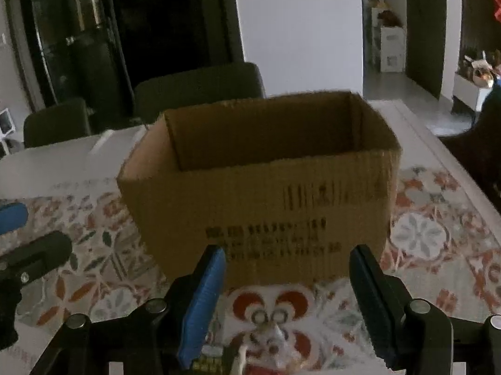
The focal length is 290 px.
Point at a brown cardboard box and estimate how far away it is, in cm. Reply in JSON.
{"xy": [284, 181], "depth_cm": 20.9}
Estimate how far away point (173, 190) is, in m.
0.209
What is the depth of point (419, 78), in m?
2.919
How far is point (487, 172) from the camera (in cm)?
56.7
